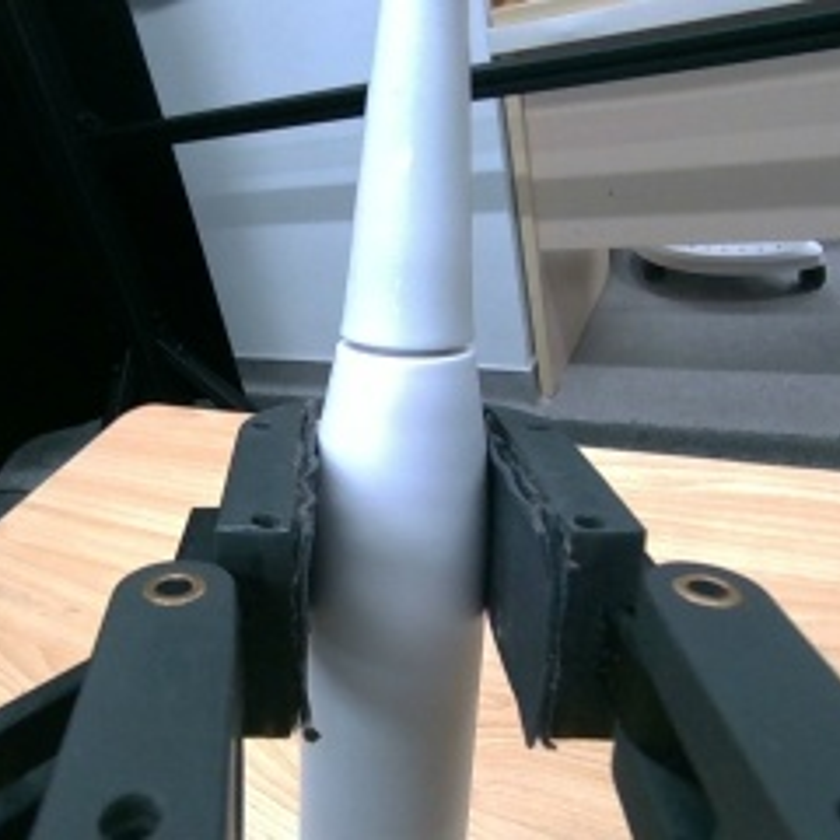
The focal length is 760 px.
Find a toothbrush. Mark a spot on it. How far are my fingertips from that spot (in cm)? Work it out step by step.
Where the fingertips would meet: at (387, 463), depth ≈ 11.2 cm
Toothbrush: at (404, 526), depth ≈ 9.0 cm
Forward = object depth − fingertip depth = 9.0 − 11.2 = -2.2 cm
Right of the fingertips ≈ 0.0 cm
Down from the fingertips ≈ 0.6 cm
Distance = √(forward² + right² + down²) = √((-2.2)² + 0.0² + 0.6²) = 2.3 cm
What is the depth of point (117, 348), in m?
1.54
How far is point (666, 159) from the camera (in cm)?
126.0
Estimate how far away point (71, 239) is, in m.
1.46
